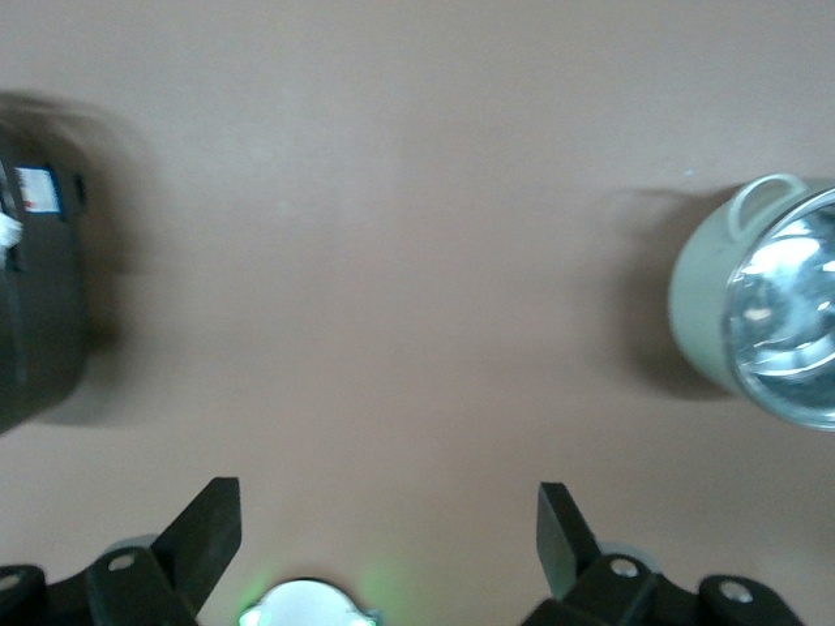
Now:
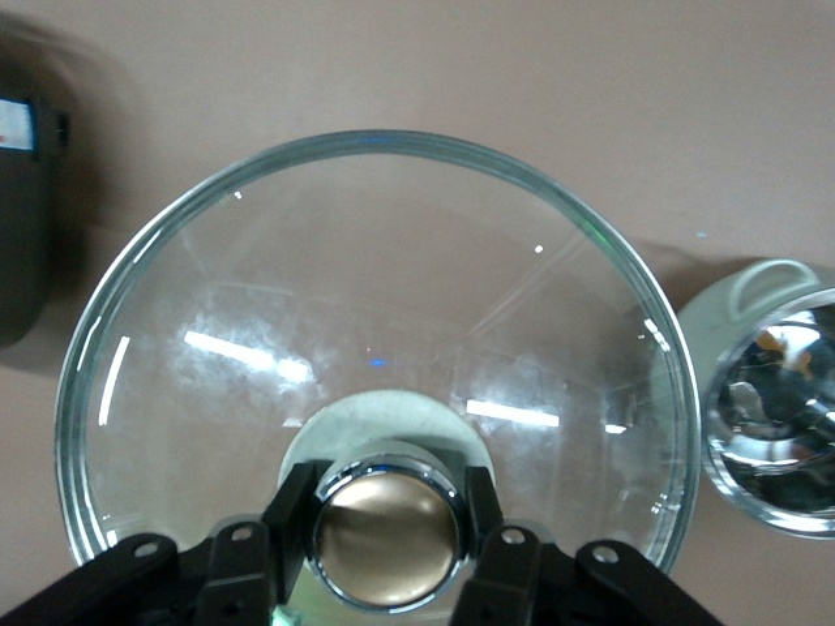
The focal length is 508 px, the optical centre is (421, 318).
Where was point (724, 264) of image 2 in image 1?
[715, 195]
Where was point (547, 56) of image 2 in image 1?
[516, 36]
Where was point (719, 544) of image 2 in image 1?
[764, 461]
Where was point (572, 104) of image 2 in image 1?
[547, 76]
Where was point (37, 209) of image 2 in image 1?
[70, 265]
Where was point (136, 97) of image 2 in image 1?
[141, 145]
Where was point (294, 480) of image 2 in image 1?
on the gripper
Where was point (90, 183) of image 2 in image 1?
[111, 234]
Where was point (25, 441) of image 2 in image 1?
[88, 493]
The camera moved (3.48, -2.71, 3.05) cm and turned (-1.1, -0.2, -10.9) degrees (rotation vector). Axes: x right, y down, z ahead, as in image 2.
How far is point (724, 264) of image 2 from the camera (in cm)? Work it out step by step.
Same point in image 1: (715, 195)
Lens distortion: small
Without the rotation = (715, 195) rotated by (1.1, 0.2, 10.9) degrees = (737, 243)
Shift in y = 243 − 264 = -21 px
Pixels from centre = 243 − 318 = -75 px
Depth = (focal length × move down − pixels from centre × move ahead) / shift = (508 × (-2.71) − (-75) × 3.05) / (-21) = (-1376.68 − (-228.75)) / (-21) = -1147.93 / (-21) = 54.7 cm
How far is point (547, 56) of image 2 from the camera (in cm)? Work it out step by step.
Same point in image 1: (516, 36)
Lens distortion: small
Without the rotation = (516, 36) rotated by (1.1, 0.2, 10.9) degrees = (572, 47)
Shift in x = 572 − 547 = 25 px
Pixels from centre = 572 − 421 = 151 px
Depth = (focal length × move right − pixels from centre × move ahead) / shift = (508 × 3.48 − 151 × 3.05) / 25 = (1767.84 − 460.55) / 25 = 1307.29 / 25 = 52.3 cm
